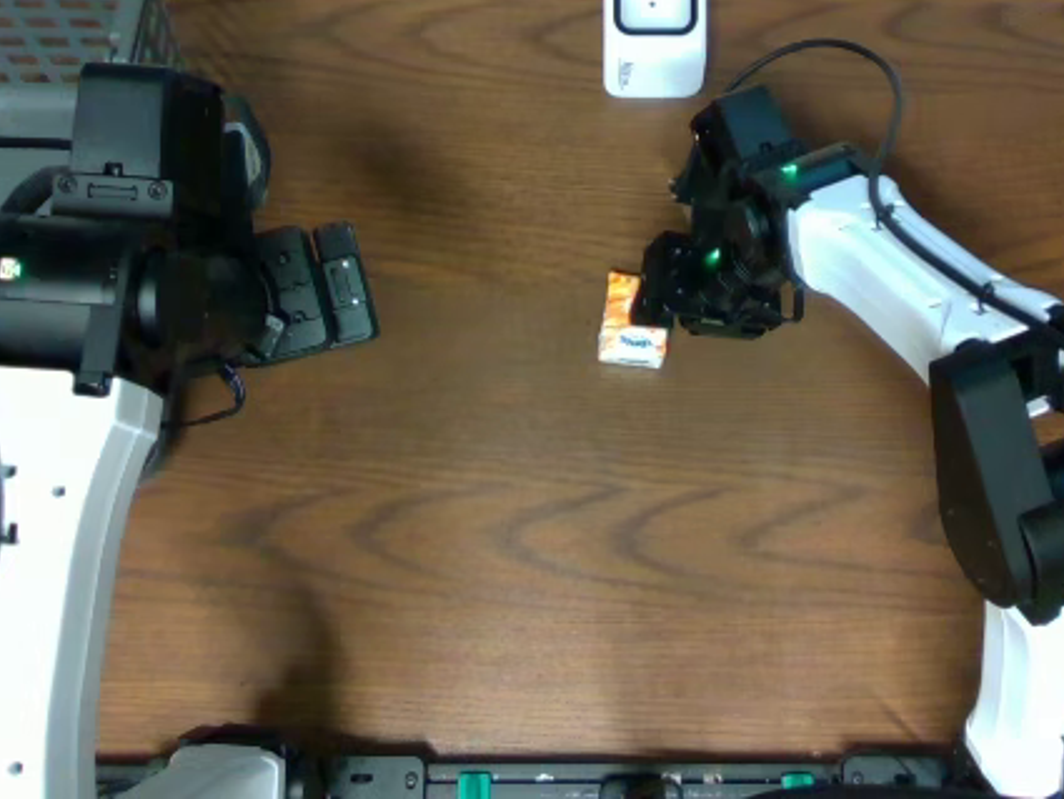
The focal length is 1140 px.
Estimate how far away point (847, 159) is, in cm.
68.9
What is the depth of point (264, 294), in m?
0.582
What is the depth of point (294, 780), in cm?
69.6
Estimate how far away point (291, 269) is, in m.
0.594
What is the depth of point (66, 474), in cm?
40.3
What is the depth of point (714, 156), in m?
0.780
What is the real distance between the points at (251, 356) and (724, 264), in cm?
34.7
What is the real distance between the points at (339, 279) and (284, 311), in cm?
3.6
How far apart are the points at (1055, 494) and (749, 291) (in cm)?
32.7
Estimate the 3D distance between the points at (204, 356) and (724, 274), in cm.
38.5
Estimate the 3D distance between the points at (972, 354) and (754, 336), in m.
0.364
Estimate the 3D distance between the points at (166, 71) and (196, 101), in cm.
2.3
